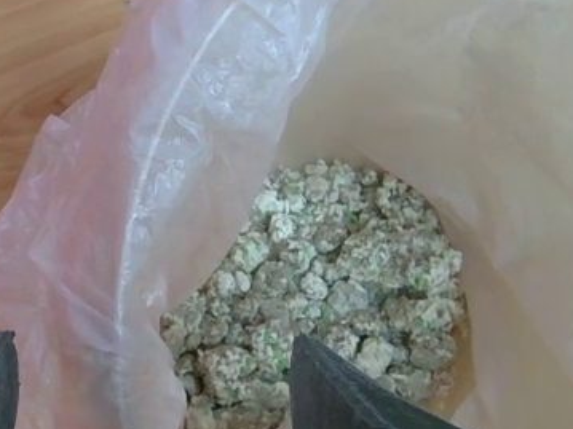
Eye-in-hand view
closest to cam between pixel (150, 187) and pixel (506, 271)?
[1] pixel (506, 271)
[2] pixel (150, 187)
[2]
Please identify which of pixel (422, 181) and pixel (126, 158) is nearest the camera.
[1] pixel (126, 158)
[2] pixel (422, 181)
[1]
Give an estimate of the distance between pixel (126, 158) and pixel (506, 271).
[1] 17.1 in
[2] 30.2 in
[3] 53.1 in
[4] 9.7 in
[4]
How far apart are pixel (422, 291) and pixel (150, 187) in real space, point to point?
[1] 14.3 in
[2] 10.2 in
[2]
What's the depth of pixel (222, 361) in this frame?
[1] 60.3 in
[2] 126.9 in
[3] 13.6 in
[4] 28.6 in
[3]
